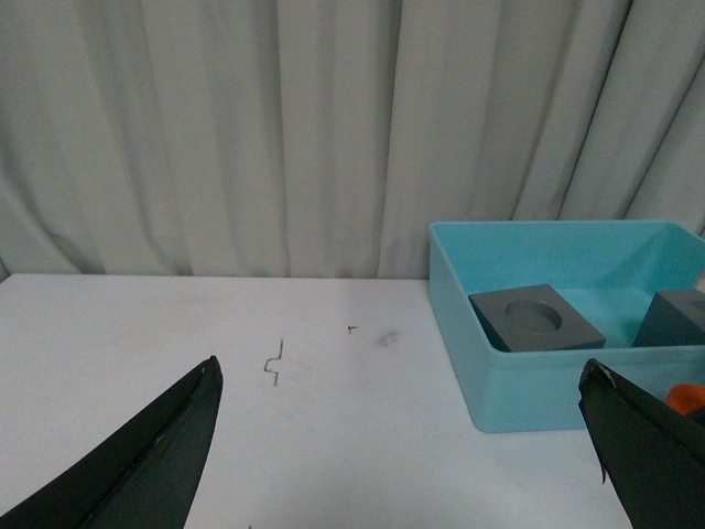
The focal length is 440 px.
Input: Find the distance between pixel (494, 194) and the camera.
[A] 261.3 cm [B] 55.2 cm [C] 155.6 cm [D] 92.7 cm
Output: [B] 55.2 cm
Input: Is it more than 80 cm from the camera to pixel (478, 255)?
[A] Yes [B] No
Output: [B] No
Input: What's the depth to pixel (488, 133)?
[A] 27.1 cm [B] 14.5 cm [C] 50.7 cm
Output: [C] 50.7 cm
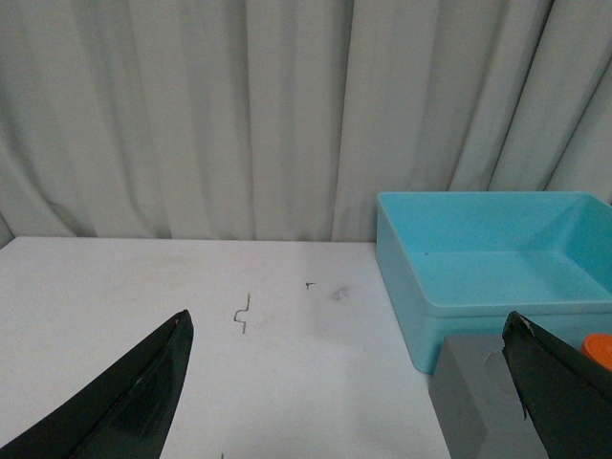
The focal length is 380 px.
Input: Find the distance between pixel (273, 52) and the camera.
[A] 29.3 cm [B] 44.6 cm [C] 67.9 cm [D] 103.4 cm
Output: [B] 44.6 cm
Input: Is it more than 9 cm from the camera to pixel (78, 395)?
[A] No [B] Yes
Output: [A] No
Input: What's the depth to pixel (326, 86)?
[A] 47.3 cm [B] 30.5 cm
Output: [A] 47.3 cm
